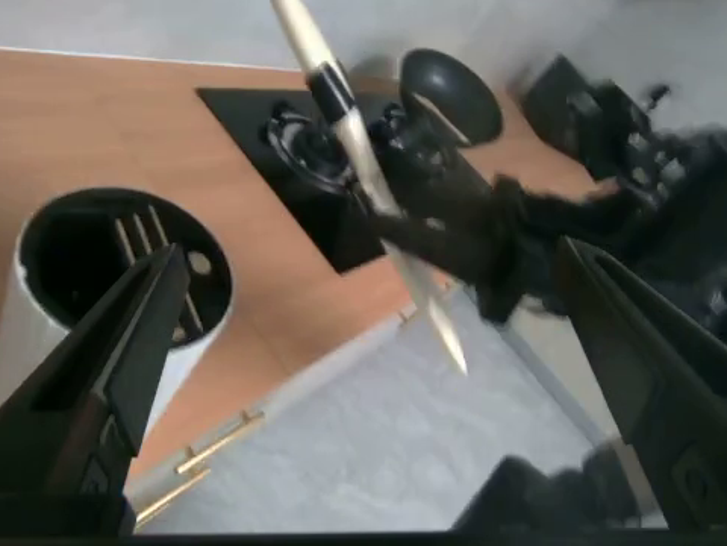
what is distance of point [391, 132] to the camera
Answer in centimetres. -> 102 centimetres or so.
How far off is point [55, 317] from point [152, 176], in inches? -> ~16 inches
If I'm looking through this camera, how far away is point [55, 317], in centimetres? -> It's 26 centimetres away.
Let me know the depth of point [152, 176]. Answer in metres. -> It's about 0.63 metres away.
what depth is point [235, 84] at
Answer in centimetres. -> Depth: 89 centimetres.
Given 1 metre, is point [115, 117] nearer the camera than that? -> Yes.
